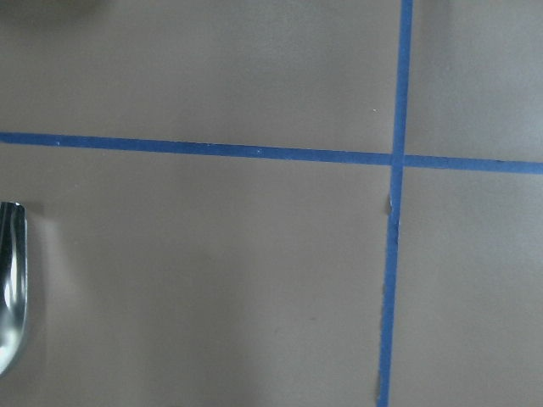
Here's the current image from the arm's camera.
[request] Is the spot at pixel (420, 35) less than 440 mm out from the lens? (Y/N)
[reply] Y
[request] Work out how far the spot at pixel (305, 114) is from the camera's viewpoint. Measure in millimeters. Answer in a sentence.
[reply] The spot at pixel (305, 114) sits about 335 mm away.
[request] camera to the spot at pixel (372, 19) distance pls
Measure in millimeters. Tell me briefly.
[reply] 336 mm from the camera.
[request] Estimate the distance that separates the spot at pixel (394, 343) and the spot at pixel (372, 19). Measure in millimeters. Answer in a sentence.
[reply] That's roughly 277 mm.
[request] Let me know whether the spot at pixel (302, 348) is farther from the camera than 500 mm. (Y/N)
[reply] N
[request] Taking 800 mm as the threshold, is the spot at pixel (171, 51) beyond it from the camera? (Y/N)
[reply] N
